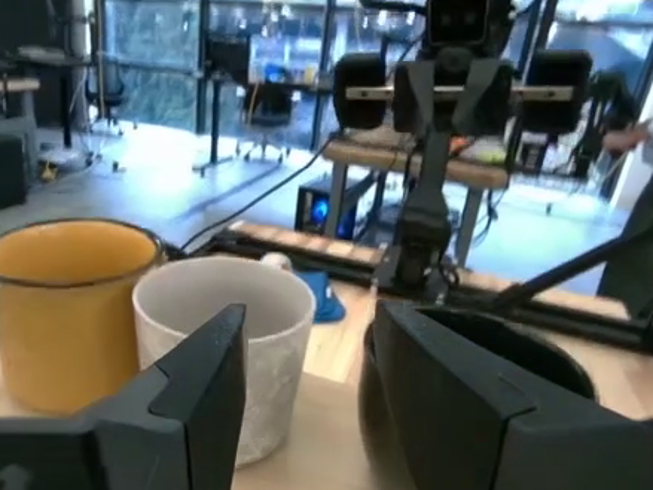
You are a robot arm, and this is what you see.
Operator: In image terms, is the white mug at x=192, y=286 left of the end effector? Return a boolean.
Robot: True
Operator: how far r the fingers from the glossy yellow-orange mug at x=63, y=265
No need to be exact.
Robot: The Euclidean distance from the gripper fingertips to the glossy yellow-orange mug at x=63, y=265 is 283 millimetres.
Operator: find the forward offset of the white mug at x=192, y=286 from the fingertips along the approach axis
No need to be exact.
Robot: Looking down the gripper's axis, the fingertips are behind the white mug at x=192, y=286 by 191 millimetres.
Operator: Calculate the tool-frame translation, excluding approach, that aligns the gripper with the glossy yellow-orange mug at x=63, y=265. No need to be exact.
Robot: The sideways and vertical offset from the gripper's axis to the glossy yellow-orange mug at x=63, y=265 is 156 millimetres left and 81 millimetres down.
